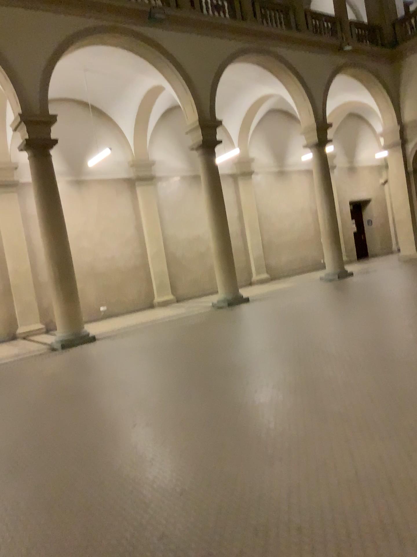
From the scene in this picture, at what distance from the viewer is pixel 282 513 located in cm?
249

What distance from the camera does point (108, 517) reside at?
2.71 meters

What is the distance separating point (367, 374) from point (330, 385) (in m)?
0.41

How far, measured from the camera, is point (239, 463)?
10.3 ft

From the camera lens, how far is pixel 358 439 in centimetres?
325

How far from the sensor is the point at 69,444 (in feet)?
13.1

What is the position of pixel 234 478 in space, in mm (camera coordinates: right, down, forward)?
(173, 1313, 2949)

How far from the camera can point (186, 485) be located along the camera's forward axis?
2965mm

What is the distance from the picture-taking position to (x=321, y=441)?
3301mm

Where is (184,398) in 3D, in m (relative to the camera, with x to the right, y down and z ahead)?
(-0.24, 1.30, 4.78)

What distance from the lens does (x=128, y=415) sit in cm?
454

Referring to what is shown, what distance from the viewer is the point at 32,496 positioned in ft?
10.3

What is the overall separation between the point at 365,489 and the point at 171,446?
5.14 feet

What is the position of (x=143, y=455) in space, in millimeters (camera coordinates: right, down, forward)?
(-492, 1395, 3543)
